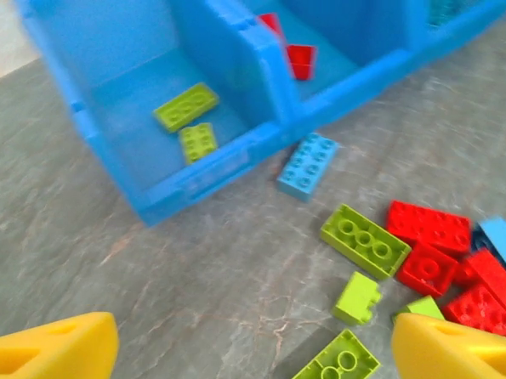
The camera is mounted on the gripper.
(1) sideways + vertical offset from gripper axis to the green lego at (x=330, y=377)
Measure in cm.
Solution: Right by 5.4 cm and down by 13.8 cm
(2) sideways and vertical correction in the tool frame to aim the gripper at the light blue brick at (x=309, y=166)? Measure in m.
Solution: Right by 0.050 m and down by 0.030 m
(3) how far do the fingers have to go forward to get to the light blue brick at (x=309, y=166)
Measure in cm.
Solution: ~22.4 cm
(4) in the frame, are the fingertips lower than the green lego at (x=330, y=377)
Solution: No
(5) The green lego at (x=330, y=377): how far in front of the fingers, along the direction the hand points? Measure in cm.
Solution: ~8.8 cm
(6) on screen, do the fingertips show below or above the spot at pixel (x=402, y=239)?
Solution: Below
